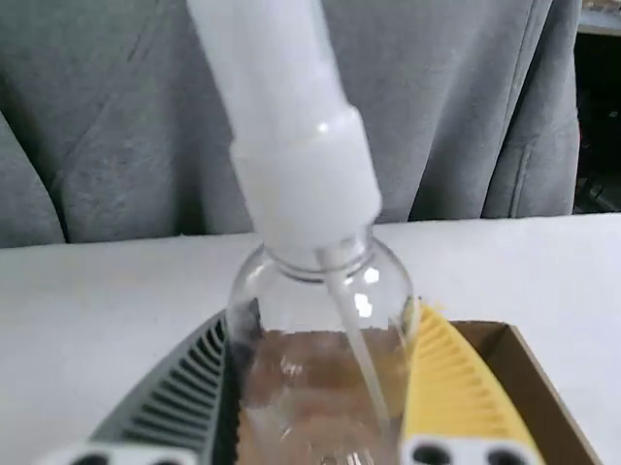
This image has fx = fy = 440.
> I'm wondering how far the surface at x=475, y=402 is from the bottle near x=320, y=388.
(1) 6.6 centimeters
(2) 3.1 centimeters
2
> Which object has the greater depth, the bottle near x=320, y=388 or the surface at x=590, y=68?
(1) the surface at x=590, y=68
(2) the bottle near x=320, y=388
1
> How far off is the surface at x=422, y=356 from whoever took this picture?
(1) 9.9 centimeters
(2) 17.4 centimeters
1
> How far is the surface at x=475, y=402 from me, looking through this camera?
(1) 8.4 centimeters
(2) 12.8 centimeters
1
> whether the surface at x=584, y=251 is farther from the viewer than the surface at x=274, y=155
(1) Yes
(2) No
1
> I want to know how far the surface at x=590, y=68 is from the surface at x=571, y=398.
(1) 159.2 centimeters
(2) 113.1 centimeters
1
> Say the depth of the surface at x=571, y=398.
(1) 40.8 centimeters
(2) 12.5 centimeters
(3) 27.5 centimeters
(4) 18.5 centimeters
3
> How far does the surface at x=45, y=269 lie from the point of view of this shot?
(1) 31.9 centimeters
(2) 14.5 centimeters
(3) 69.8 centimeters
1
